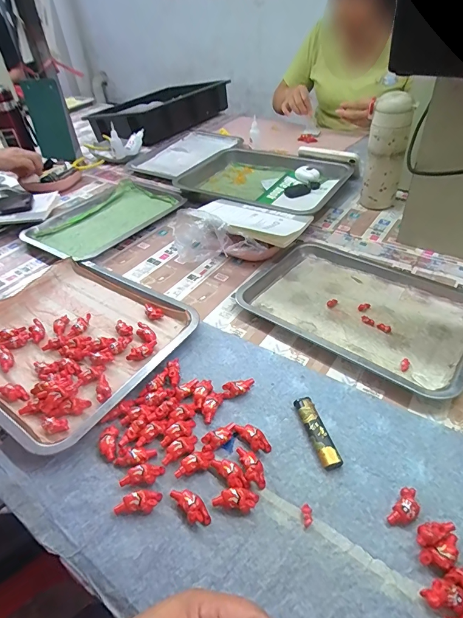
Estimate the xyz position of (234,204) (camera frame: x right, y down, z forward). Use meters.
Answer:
(0.005, -0.202, 0.702)

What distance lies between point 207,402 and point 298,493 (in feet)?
0.43

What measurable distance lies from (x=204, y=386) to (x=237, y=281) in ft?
0.73

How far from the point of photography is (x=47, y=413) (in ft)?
1.37

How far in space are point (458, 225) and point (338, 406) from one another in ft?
1.29

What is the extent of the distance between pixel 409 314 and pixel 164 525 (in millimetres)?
408

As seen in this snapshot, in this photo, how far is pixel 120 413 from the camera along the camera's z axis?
41.4 centimetres

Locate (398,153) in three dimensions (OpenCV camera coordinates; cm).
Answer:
(30.6, -28.4, 66.6)

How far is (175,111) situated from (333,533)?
1265 millimetres

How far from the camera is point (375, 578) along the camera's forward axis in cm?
29.4

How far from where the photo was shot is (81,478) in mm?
368

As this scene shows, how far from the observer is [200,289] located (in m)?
0.59

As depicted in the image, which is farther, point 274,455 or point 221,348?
point 221,348

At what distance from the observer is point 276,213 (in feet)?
2.25

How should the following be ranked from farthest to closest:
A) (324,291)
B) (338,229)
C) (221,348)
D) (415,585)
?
(338,229) → (324,291) → (221,348) → (415,585)

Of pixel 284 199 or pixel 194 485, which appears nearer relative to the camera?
pixel 194 485

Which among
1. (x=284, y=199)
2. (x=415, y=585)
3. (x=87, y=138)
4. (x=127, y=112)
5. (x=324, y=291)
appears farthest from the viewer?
(x=87, y=138)

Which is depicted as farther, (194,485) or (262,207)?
(262,207)

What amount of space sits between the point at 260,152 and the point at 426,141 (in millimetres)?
486

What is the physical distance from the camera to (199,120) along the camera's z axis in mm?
1235

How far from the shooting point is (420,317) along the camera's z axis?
0.51 meters

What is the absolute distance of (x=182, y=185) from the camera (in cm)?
84.5

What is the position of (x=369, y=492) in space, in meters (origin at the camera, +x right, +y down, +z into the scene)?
(0.130, 0.173, 0.344)
